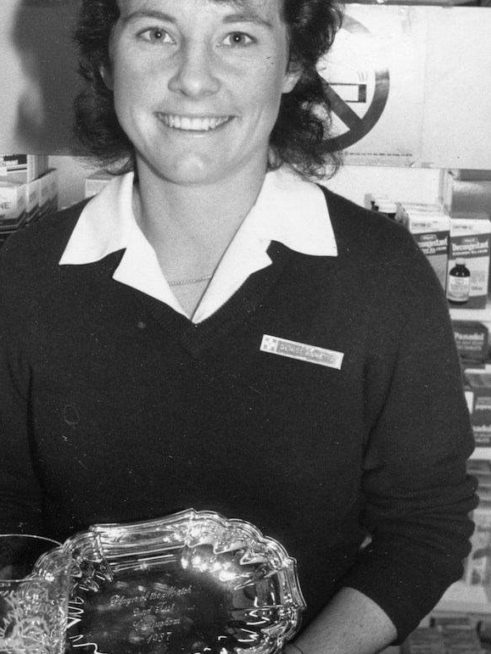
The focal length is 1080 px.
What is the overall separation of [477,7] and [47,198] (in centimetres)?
110

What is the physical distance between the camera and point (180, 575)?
3.81 feet

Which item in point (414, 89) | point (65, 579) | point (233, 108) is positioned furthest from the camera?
point (414, 89)

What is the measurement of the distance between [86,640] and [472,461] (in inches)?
68.6

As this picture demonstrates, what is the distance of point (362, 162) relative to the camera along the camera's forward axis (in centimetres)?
244

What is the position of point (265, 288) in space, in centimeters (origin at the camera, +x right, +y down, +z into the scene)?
(3, -5, 146)

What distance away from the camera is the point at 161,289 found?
4.78ft

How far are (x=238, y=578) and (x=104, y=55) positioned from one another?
0.78m

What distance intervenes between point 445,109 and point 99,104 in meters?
1.01

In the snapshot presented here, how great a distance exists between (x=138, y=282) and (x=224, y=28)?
36cm

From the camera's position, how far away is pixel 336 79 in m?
2.42

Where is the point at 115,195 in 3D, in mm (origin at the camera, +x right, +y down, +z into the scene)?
(-190, -192, 1568)

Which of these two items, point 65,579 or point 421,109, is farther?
point 421,109

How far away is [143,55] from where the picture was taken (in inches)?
52.5

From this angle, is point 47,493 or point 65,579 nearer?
point 65,579

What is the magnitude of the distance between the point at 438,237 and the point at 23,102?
99cm

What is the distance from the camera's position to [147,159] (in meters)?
1.40

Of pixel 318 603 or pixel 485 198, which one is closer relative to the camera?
pixel 318 603

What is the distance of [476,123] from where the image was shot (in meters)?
2.40

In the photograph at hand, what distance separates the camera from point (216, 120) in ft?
4.36

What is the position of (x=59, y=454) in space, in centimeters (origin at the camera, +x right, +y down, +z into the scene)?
(-25, 17, 147)

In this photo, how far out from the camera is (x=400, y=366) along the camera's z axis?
1.43 m

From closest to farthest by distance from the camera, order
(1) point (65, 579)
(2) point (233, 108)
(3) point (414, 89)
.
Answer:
(1) point (65, 579)
(2) point (233, 108)
(3) point (414, 89)
